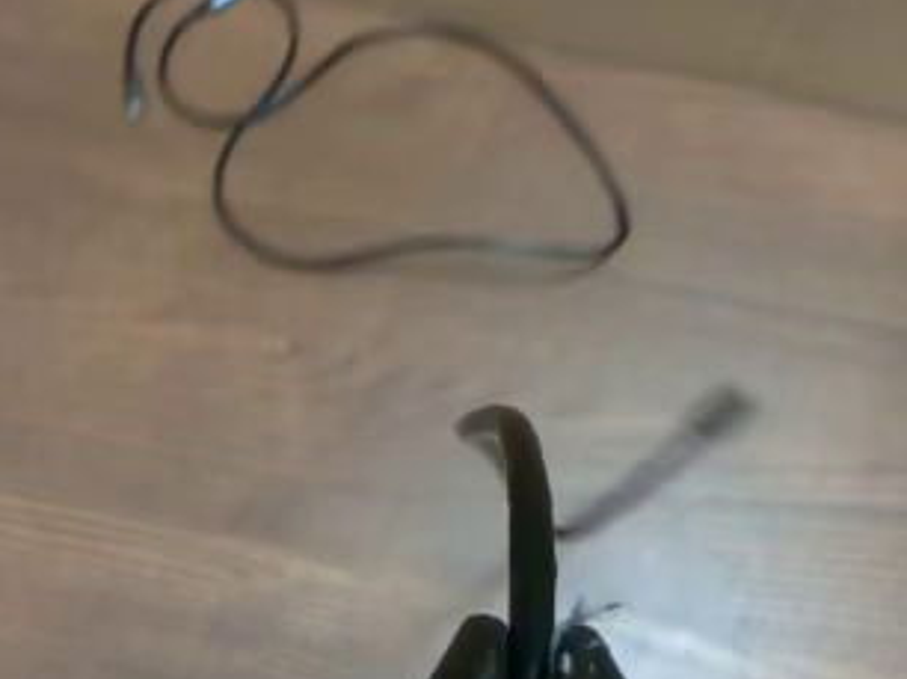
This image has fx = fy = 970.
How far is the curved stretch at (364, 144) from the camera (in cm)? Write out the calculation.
Physical span ≈ 34.8 cm
Endpoints: (122, 80), (629, 214)
Span in pixels = √((629 - 122)² + (214 - 80)²) = 524 px
Distance = focal length × physical span / span in pixels = 970 × 34.8 / 524 = 64.4 cm
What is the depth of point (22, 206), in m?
0.596
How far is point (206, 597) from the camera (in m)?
0.516
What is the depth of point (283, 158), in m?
0.625
